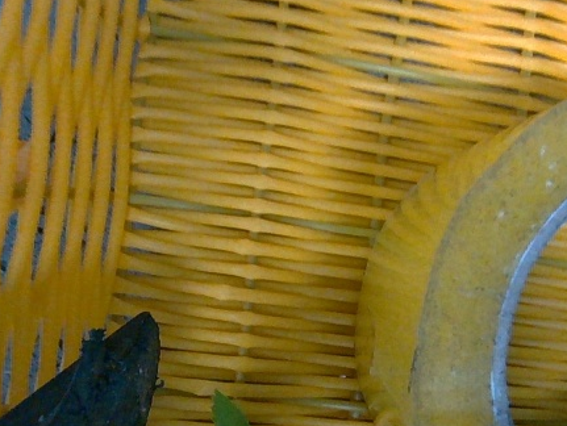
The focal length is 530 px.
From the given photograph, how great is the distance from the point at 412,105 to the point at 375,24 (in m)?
0.024

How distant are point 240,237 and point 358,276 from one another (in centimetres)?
3.2

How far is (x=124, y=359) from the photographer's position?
3.35 inches

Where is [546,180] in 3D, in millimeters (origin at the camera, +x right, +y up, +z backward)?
(46, 6, -89)

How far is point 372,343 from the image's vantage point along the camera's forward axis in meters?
0.114

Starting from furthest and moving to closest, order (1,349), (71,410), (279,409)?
(279,409), (1,349), (71,410)

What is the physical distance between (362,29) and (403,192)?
1.76 inches

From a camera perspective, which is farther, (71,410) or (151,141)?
(151,141)

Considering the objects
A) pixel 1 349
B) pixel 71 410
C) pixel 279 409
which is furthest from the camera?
pixel 279 409

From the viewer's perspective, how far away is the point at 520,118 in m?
0.140

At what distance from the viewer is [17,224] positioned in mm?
105

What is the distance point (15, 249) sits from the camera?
0.105 m

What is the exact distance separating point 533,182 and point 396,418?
0.050 meters

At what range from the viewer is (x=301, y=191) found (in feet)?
0.447

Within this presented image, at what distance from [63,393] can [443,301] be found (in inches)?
2.37

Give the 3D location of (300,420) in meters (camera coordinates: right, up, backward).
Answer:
(0.004, -0.053, -0.131)

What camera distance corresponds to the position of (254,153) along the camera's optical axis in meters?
0.135

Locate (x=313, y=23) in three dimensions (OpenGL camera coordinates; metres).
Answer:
(0.008, 0.050, -0.140)

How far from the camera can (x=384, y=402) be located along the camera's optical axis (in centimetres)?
10.5

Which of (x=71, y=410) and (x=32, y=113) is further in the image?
(x=32, y=113)

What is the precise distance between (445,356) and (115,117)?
9.2cm

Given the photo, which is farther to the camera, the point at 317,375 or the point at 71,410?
the point at 317,375

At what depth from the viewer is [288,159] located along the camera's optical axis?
0.447ft
